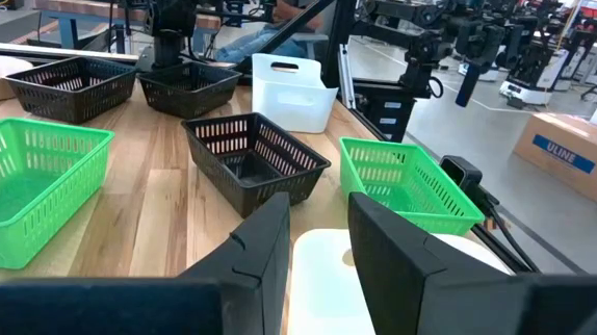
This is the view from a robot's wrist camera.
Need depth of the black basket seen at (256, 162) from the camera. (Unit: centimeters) About 46.7 cm
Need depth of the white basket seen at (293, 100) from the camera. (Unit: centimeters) About 55.1 cm
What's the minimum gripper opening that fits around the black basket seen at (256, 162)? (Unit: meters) About 0.174 m
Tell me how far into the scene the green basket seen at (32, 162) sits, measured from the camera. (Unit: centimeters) About 35.4 cm
